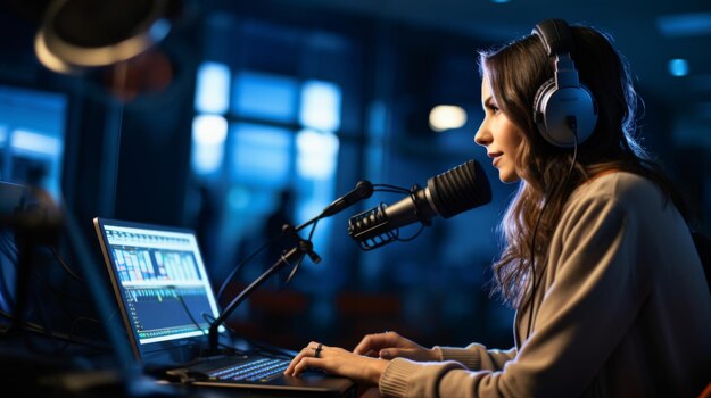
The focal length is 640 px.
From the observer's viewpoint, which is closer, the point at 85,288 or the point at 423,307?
the point at 85,288

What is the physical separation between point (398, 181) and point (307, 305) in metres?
1.49

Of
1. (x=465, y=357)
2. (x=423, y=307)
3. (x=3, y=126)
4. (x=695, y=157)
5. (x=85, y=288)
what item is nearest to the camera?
(x=85, y=288)

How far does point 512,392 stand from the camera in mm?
976

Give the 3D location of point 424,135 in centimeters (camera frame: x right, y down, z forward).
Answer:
(68, -62, 627)

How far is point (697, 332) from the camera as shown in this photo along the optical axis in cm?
105

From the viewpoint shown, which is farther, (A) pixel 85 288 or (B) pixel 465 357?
(B) pixel 465 357

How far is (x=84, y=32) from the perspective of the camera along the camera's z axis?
3.15ft

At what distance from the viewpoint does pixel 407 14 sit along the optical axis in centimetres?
621

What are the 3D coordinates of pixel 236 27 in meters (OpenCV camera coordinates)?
(-1.13, -1.61, 6.06)

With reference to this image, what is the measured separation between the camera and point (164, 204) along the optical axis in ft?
8.90

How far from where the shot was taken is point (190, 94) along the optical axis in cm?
364

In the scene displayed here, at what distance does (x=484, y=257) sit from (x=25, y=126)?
16.1ft

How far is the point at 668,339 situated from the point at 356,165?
202 inches

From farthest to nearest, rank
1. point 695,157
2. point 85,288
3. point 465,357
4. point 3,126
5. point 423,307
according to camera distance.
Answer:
point 423,307 > point 695,157 > point 3,126 > point 465,357 > point 85,288

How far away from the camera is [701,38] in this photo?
5191mm

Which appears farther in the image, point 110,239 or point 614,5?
point 614,5

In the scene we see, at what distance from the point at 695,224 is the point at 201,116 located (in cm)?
487

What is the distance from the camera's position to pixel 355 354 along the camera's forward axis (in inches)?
47.5

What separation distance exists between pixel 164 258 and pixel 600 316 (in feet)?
2.98

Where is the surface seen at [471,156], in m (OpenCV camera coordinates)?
(1.13, -0.41, 6.23)

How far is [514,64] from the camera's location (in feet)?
4.05

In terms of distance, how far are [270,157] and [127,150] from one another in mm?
3663
